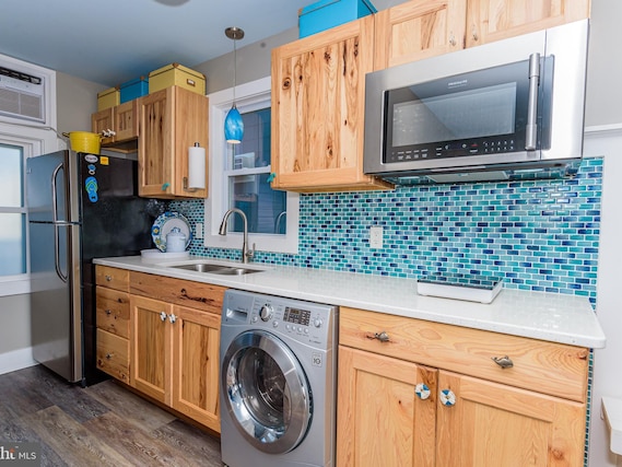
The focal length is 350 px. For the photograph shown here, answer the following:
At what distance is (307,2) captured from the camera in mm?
2047

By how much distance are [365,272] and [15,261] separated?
9.64 ft

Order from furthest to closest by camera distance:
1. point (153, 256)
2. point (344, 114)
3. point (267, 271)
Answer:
point (153, 256)
point (267, 271)
point (344, 114)

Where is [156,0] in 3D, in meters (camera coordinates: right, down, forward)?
(-0.90, -1.36, 2.03)

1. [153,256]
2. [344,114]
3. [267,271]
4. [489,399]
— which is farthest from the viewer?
[153,256]

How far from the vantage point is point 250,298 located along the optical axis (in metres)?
1.59

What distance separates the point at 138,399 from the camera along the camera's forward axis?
92.4 inches

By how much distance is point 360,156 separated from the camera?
5.31 feet

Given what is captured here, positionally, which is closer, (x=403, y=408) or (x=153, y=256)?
(x=403, y=408)

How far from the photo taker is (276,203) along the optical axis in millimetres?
2517

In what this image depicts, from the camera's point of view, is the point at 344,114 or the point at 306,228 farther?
the point at 306,228

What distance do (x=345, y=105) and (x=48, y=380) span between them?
293 cm

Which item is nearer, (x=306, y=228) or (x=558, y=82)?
(x=558, y=82)

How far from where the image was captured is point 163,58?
2752 millimetres

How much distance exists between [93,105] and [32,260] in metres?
1.49

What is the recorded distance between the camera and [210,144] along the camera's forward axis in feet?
9.14

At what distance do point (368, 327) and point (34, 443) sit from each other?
196 centimetres

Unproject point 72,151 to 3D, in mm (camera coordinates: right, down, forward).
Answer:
(-1671, -575, 2442)

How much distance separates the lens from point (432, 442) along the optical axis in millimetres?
1169

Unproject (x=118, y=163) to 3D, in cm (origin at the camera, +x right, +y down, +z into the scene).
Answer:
(-149, -54, 270)

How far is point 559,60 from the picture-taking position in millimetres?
1137

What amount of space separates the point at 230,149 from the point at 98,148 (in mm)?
1103

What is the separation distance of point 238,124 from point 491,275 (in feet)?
5.19
